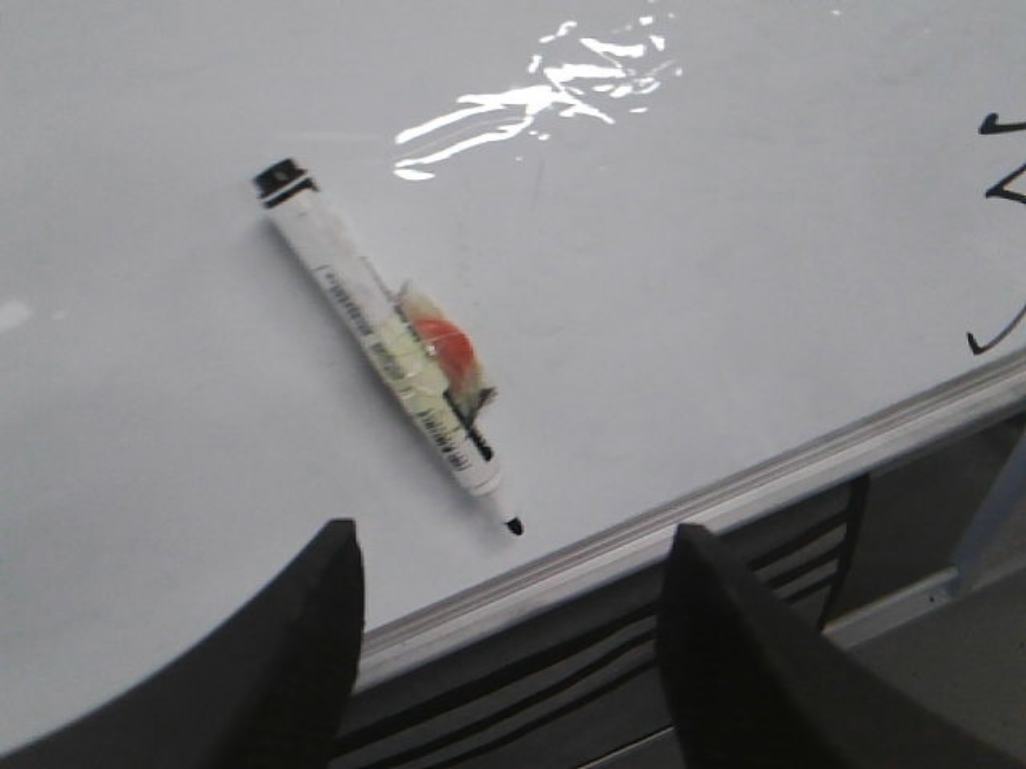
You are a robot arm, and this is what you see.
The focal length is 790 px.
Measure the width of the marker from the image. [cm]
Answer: 1.6 cm.
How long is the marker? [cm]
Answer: 13.7 cm.
